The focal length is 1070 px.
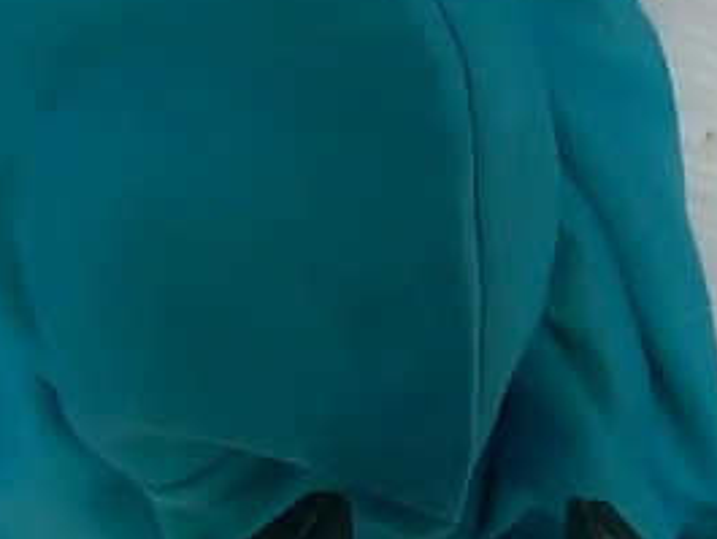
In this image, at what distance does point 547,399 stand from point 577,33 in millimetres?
61

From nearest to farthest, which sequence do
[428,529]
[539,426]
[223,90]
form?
[223,90], [428,529], [539,426]

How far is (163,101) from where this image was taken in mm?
132

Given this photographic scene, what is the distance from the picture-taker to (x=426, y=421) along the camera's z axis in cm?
14.1

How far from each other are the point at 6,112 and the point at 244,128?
1.28 inches

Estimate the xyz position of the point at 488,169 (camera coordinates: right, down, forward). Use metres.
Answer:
(0.016, -0.012, 0.128)

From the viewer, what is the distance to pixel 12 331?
17.0 cm

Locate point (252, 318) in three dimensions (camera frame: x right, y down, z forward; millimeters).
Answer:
(-13, 6, 138)

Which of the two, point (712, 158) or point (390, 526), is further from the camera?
point (712, 158)

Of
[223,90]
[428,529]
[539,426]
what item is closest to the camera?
[223,90]

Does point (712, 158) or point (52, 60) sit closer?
point (52, 60)

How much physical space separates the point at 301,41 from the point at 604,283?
0.205ft

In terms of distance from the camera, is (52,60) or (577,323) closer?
(52,60)

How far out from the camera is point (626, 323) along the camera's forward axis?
0.541 feet

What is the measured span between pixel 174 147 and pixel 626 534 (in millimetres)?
71

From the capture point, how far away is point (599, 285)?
0.159 m

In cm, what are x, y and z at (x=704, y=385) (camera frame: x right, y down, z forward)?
(5.8, 1.9, 17.2)

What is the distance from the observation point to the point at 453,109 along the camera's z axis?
12.3 centimetres

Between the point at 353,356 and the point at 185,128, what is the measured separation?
0.113 feet

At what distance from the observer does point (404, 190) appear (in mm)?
128

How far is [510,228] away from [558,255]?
0.077ft

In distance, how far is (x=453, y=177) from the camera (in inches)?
4.96

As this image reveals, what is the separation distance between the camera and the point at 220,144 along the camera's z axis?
0.430 feet
